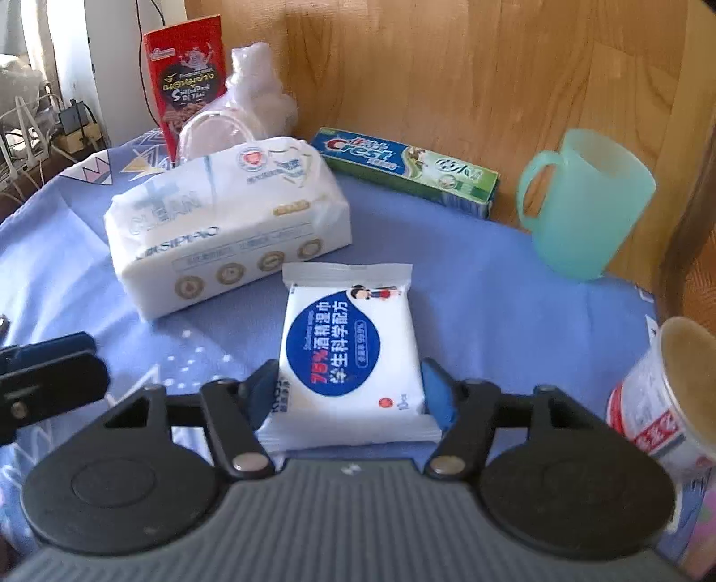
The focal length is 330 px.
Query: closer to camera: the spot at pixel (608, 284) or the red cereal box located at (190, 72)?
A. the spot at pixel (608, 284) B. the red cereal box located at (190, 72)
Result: A.
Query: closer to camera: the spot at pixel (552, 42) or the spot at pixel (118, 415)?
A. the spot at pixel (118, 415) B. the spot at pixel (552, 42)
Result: A.
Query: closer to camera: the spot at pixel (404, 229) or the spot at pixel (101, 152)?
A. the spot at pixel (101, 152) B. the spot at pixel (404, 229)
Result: B.
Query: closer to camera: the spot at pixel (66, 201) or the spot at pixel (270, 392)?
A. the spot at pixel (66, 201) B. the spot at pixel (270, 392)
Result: B.
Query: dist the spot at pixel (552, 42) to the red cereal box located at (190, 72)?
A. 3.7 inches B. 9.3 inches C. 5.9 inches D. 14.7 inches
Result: D.
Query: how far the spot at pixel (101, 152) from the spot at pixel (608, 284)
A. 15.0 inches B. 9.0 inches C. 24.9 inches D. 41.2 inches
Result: C.
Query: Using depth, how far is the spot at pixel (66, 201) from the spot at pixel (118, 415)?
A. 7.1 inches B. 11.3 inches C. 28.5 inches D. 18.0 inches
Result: D.
